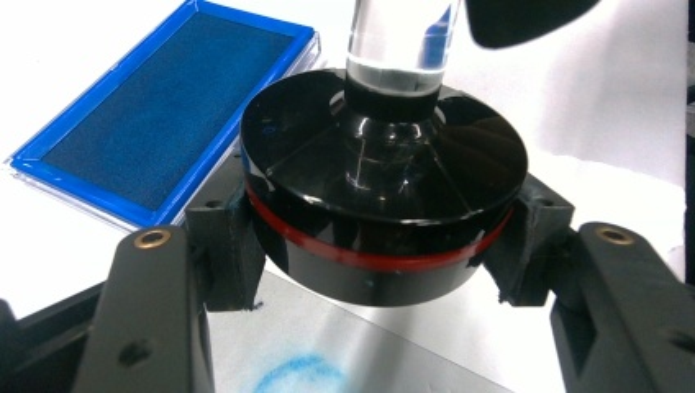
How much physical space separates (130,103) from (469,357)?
0.187m

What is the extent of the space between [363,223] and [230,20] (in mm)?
189

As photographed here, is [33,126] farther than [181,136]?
Yes

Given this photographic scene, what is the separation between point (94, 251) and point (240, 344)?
0.077 metres

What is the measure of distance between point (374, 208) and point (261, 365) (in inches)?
3.67

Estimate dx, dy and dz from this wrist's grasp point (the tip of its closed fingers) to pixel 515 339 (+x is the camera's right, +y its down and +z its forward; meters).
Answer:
(0.055, 0.056, 0.019)

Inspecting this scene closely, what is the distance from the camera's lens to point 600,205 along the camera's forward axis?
0.498 ft

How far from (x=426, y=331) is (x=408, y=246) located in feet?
0.264

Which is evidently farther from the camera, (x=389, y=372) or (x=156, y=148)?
(x=156, y=148)

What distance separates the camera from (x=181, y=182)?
0.484 feet

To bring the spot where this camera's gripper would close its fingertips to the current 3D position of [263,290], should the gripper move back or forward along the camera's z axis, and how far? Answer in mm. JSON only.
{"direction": "forward", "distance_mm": 31}

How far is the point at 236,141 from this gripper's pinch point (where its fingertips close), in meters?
0.079

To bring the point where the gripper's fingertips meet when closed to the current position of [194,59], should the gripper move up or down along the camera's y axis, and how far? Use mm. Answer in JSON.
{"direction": "up", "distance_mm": 68}

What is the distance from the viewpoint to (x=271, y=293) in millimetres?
138

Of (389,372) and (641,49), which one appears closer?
(389,372)

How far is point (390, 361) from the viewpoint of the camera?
0.125 metres

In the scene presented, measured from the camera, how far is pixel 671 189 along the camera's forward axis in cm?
15.4

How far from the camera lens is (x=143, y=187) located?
147mm

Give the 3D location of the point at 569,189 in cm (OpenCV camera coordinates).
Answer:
(9.8, -0.3, 15.6)

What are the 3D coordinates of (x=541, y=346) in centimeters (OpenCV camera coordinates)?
(6.9, 5.3, 12.6)

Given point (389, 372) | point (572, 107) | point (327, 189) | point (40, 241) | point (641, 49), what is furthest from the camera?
point (641, 49)

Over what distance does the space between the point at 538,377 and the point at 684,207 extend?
0.101 m

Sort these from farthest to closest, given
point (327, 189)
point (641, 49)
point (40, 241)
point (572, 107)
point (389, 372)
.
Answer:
point (641, 49) → point (572, 107) → point (40, 241) → point (389, 372) → point (327, 189)

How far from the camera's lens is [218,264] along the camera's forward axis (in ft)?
0.250

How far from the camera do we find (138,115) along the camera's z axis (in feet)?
0.552

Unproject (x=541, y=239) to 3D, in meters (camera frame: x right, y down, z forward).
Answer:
(0.040, 0.009, 0.074)

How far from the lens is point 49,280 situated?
143 millimetres
